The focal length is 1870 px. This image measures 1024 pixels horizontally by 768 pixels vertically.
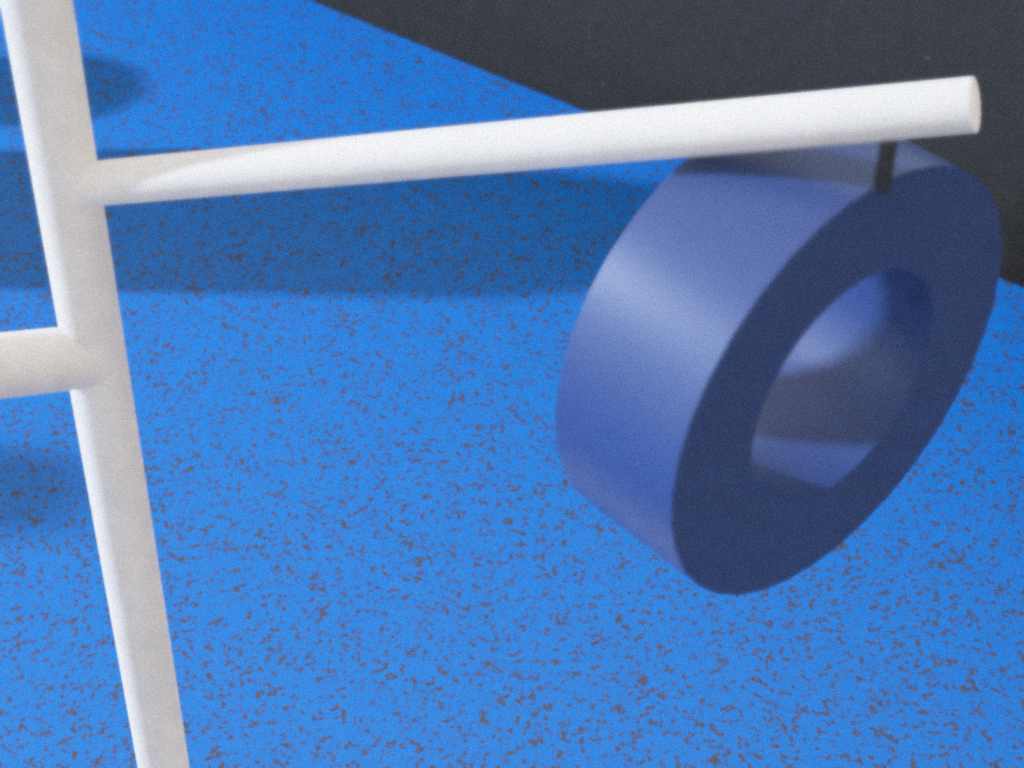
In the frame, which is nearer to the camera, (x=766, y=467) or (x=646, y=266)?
(x=646, y=266)

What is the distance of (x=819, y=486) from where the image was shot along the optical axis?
23.1 cm

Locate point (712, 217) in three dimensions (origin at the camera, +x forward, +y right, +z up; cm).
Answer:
(20.4, 2.2, 1.8)

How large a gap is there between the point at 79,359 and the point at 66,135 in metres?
0.035

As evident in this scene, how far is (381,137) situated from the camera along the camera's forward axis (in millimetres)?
221

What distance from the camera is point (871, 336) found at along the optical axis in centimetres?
23.6

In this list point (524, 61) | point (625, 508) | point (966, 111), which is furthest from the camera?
point (524, 61)

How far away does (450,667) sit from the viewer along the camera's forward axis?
0.581 m

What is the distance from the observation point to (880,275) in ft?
0.756

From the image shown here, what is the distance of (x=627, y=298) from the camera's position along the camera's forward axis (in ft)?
0.676

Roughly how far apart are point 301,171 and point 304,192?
1.847 ft

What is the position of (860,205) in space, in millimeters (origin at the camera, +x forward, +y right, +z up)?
(202, 38, 19)

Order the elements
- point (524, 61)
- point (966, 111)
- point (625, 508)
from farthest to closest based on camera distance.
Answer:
point (524, 61) → point (625, 508) → point (966, 111)

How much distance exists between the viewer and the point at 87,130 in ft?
0.777

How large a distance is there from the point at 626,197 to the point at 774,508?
0.566m

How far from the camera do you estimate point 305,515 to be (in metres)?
0.633

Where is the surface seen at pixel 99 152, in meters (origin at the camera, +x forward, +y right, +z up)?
(0.804, -0.177, 0.099)

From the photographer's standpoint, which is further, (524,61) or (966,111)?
(524,61)

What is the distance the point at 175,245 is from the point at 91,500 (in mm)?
487

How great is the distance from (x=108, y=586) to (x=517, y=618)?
320mm

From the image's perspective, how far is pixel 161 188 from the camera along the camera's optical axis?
0.234 m
